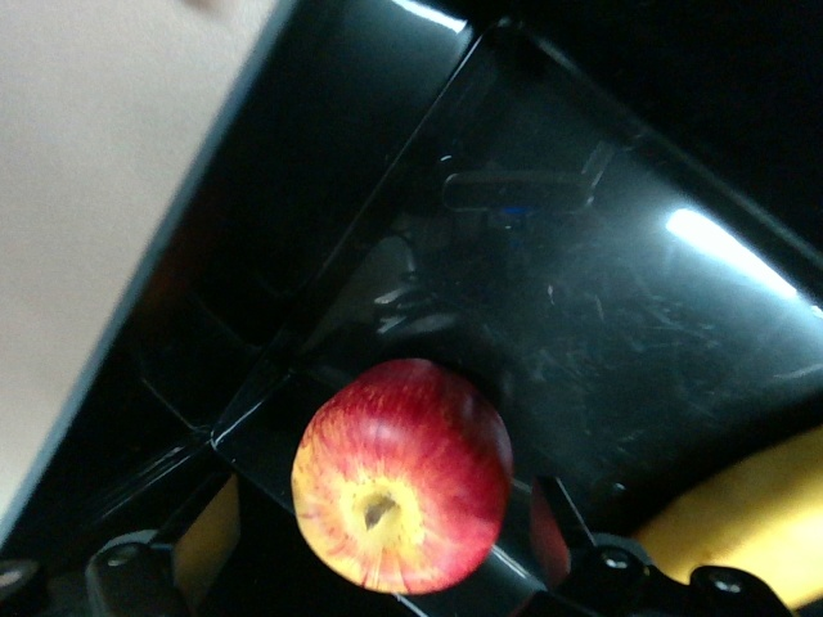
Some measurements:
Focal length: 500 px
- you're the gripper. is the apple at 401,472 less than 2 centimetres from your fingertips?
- no
